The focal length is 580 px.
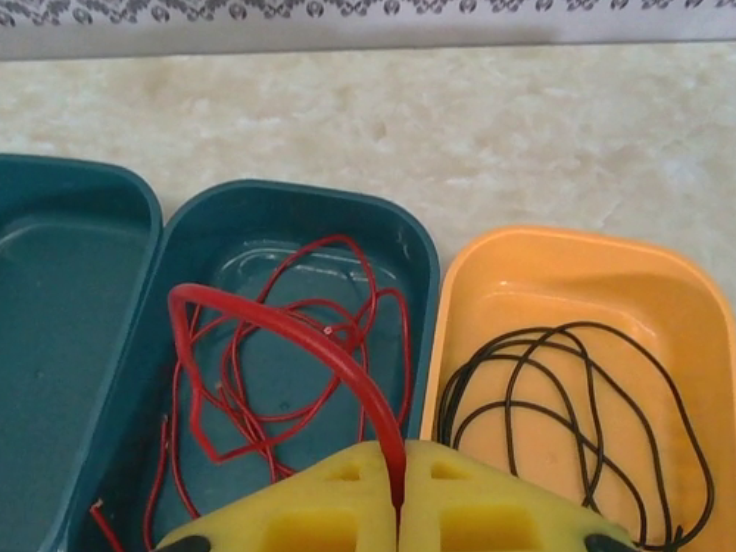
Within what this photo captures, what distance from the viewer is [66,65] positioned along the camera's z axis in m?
0.478

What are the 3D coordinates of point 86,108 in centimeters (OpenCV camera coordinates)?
(-22.4, -13.4, 46.1)

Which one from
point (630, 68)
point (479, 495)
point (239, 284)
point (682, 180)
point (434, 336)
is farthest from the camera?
point (630, 68)

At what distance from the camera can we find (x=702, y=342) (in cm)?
32.9

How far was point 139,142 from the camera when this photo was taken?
44.7 cm

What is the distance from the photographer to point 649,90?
1.488 ft

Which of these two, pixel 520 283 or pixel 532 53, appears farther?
pixel 532 53

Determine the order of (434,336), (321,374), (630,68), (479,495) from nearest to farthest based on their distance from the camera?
(479,495) → (434,336) → (321,374) → (630,68)

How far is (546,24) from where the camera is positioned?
0.456 metres

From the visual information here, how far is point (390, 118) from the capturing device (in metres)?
0.449

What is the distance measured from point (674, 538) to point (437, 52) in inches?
15.09

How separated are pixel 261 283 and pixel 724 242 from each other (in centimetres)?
32.7

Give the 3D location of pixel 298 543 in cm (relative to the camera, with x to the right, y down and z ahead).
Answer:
(-0.9, 3.4, 7.4)

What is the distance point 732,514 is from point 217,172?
38.4cm

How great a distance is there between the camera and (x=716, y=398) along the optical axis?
0.311 metres

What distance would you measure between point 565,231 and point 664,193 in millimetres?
137

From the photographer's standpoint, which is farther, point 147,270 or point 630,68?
point 630,68

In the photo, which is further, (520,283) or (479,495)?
(520,283)

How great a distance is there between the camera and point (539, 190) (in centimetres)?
42.1

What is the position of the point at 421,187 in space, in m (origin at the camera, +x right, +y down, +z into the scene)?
(0.040, -0.065, 0.425)

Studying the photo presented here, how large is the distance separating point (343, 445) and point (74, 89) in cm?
35.7

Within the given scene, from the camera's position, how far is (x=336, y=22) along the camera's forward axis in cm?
45.4

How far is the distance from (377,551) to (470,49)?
0.474 meters
